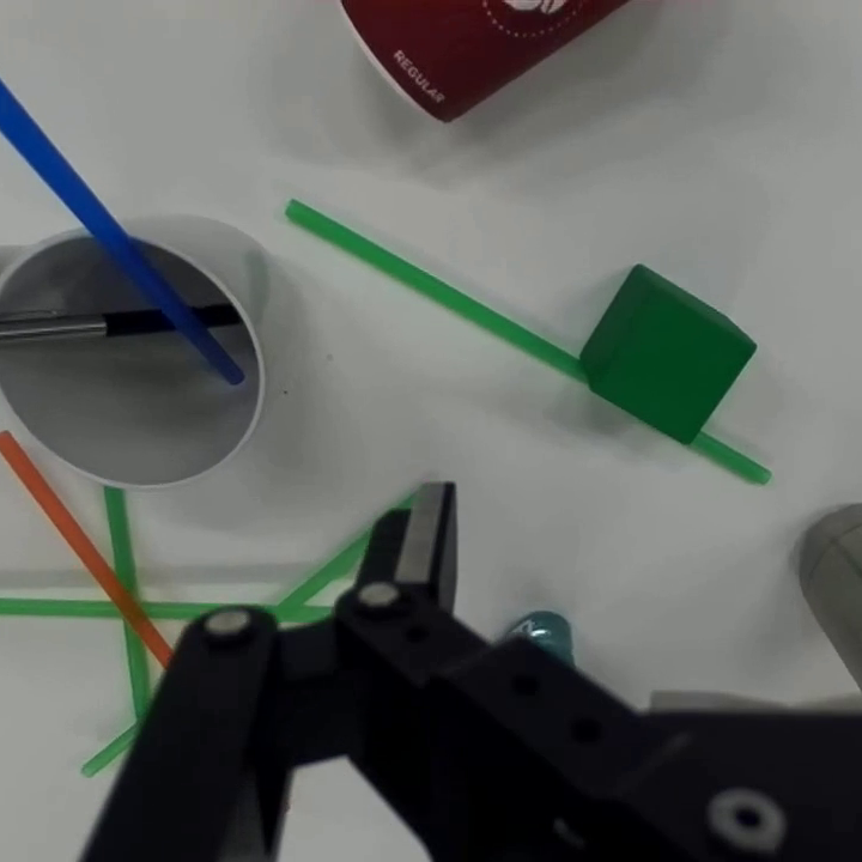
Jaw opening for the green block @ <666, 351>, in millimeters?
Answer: ~61 millimeters
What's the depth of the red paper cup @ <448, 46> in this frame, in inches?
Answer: ~11 inches
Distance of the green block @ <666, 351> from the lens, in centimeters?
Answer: ~32 centimeters
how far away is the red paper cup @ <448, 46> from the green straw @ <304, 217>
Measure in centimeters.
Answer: ~11 centimeters
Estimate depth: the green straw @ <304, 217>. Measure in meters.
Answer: ~0.35 meters
